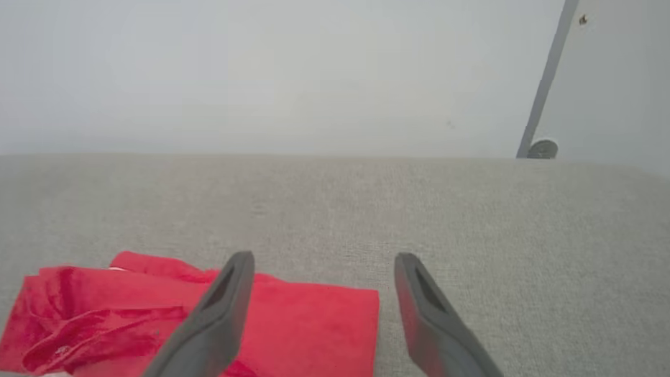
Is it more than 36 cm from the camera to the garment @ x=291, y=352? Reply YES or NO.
NO.
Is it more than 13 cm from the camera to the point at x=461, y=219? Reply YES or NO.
YES.
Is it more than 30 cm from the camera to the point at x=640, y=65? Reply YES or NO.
YES.
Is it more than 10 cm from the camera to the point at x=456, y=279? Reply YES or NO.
YES.
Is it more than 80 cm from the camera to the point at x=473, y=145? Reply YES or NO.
NO.
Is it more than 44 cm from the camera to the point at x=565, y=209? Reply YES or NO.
NO.
